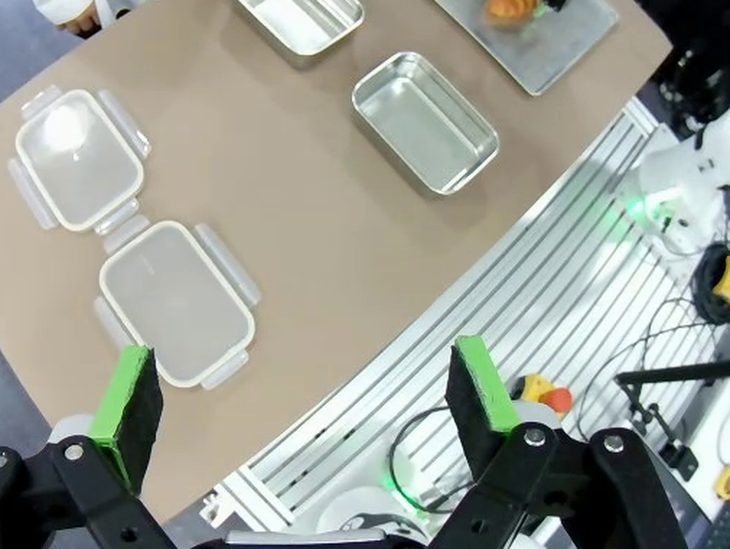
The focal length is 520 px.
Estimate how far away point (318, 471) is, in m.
0.697
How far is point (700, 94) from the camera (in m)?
1.595
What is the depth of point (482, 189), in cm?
68.3
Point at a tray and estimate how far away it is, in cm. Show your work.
Location: (417, 116)
Edge pixels: (373, 72), (475, 174)
Size in the image = √((475 − 373)² + (174 − 72)²) = 144 px
Actual size ≈ 18.9 cm
Depth = focal length × actual size / size in the image = 520 × 18.9 / 144 = 68.2 cm
